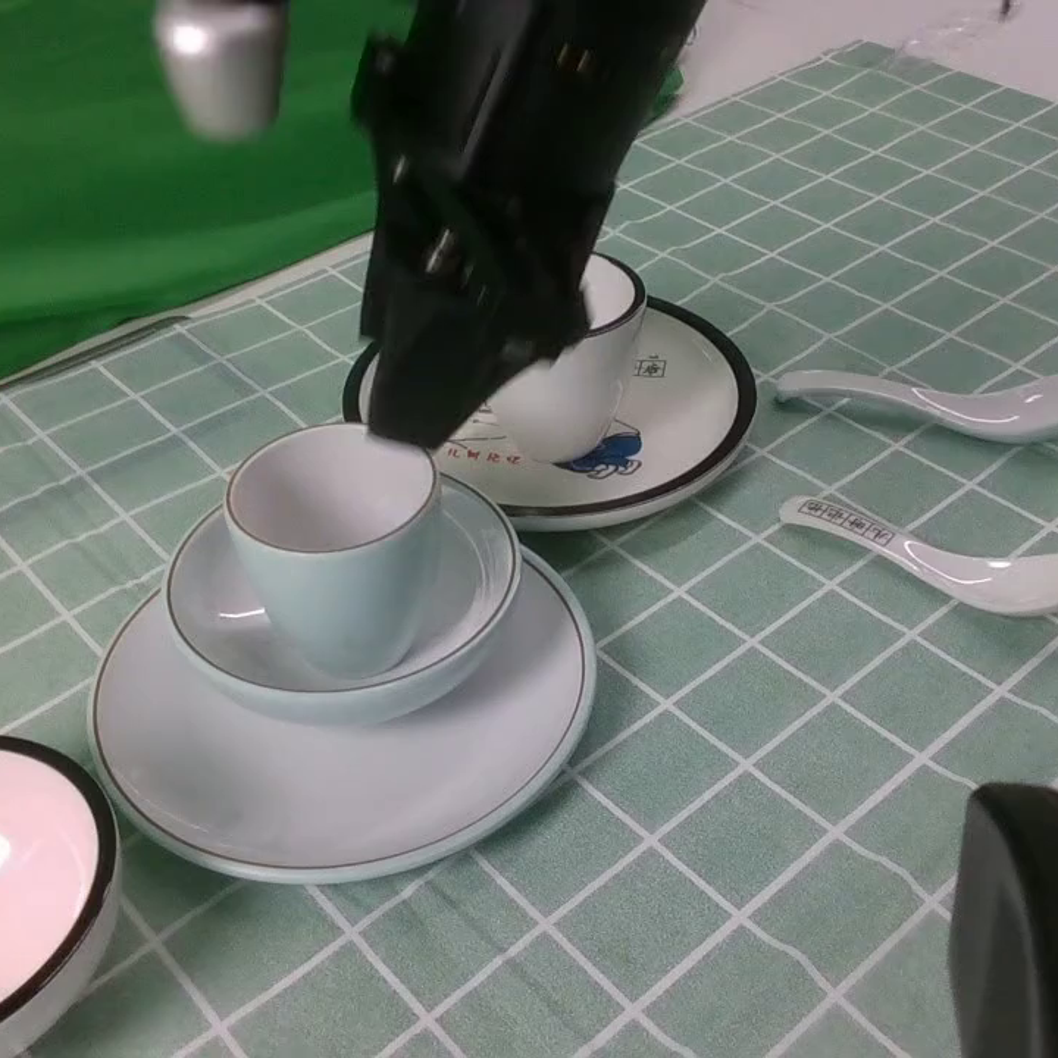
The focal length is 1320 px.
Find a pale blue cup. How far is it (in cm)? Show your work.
Position in the image: (331, 501)
Edges: (235, 551), (440, 551)
Span in pixels = 440 − 235 = 205 px
True span ≈ 6.8 cm
Distance from the camera = focal length × true span / span in pixels = 1320 × 6.8 / 205 = 43.8 cm
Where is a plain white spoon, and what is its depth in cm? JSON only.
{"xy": [1029, 585], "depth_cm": 51.2}
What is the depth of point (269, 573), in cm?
43.8
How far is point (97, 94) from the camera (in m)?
0.64
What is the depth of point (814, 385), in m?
0.64
